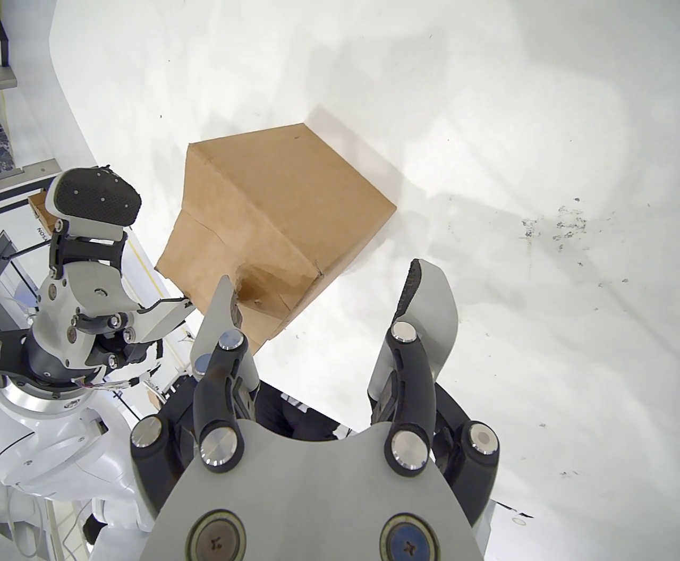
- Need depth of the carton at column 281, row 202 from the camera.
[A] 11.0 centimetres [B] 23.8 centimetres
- A
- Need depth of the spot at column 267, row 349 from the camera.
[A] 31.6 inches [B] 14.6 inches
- B
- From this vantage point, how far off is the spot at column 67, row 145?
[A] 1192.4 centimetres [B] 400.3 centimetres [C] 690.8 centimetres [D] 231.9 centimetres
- D
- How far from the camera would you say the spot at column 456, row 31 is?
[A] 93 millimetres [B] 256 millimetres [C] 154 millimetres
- A
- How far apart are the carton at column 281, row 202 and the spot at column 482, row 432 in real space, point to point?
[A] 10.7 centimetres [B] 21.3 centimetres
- A
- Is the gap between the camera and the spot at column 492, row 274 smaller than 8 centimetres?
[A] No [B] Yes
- A
